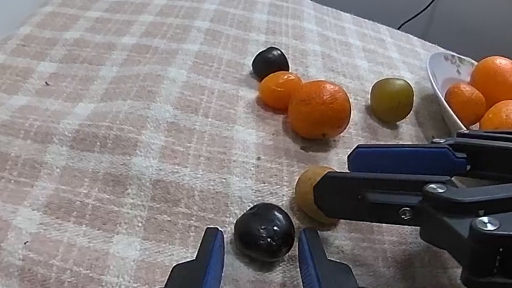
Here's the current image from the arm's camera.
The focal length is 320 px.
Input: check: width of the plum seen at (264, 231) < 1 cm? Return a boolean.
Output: false
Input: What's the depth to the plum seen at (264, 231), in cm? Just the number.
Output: 12.2
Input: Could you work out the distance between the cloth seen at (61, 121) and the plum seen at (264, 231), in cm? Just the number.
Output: 12.6
